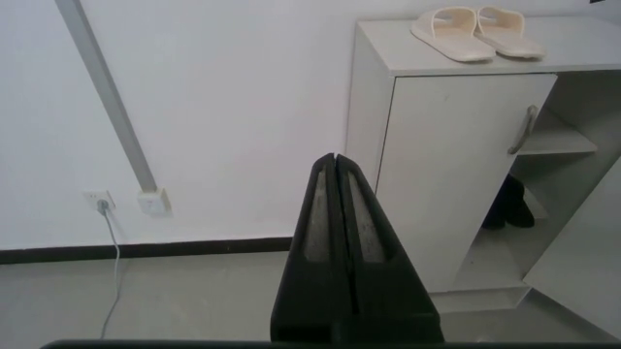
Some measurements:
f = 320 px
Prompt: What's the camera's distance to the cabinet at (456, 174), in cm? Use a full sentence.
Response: The photo places the cabinet at (456, 174) at a depth of 56.4 centimeters.

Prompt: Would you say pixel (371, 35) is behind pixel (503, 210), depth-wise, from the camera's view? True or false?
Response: false

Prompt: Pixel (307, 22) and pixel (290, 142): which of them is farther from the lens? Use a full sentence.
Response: Out of pixel (307, 22) and pixel (290, 142), the one further from the camera is pixel (290, 142).

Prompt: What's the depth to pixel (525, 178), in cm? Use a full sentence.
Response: Pixel (525, 178) is at a depth of 81.8 centimeters.

